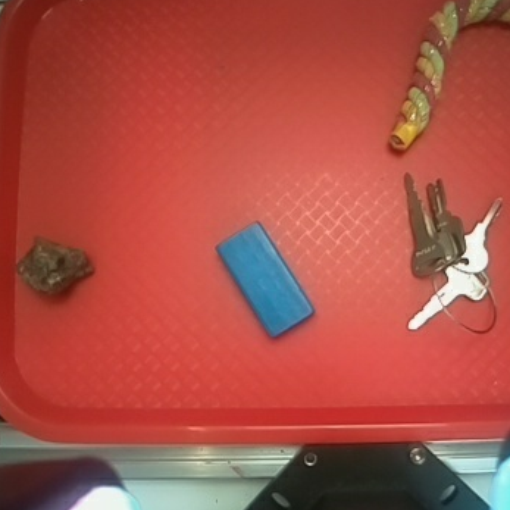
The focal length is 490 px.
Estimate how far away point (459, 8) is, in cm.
28.9
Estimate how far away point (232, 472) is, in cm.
28.2
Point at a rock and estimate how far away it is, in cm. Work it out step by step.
Position in the image: (56, 266)
Edge pixels: (20, 259), (84, 278)
Apparent span = √((84 − 20)² + (278 − 259)²) = 67 px
True span ≈ 3.5 cm
Depth = focal length × true span ÷ apparent span = 490 × 3.5 ÷ 67 = 25.6 cm
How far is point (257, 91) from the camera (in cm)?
29.2
